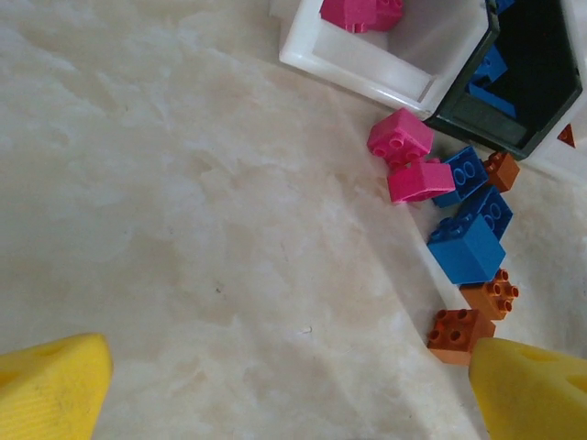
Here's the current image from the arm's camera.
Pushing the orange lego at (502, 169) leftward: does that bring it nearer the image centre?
yes

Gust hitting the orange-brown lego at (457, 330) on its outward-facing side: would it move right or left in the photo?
left

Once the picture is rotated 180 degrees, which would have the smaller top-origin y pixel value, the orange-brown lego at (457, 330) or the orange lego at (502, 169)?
the orange-brown lego

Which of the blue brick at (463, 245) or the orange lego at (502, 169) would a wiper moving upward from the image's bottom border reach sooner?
the blue brick

